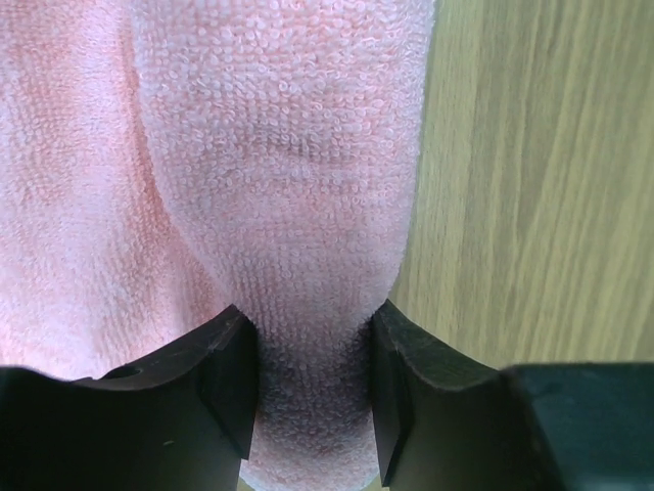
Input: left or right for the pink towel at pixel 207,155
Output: Looks like left.
